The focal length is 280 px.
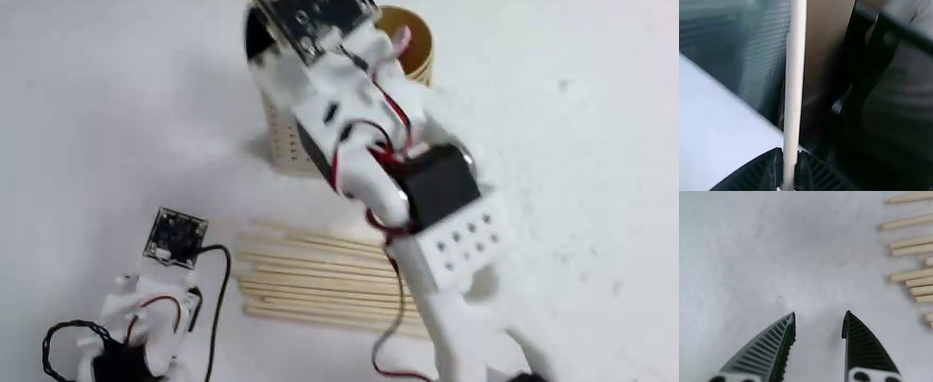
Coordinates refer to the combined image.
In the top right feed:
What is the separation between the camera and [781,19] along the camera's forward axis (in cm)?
111.2

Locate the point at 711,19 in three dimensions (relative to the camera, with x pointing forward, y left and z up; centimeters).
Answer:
(85.6, 28.6, 23.1)

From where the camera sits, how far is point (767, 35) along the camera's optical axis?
1092 mm

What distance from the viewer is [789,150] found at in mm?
130

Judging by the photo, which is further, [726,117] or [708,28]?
[708,28]

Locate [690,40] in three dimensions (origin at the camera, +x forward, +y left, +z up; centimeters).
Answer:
(82.9, 34.1, 16.2)

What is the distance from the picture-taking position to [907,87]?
0.751 meters

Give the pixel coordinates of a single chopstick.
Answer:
[796,53]

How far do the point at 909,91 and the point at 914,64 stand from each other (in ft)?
0.232

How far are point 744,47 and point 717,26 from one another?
154mm

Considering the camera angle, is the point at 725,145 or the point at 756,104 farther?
the point at 756,104

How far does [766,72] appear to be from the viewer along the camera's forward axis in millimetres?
1196

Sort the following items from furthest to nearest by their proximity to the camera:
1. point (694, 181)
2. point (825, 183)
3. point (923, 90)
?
point (923, 90) → point (694, 181) → point (825, 183)

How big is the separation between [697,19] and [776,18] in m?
0.340

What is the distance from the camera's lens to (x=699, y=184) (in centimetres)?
42.8

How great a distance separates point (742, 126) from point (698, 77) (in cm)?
17.5

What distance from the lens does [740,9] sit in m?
0.928

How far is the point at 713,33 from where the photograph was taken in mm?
887
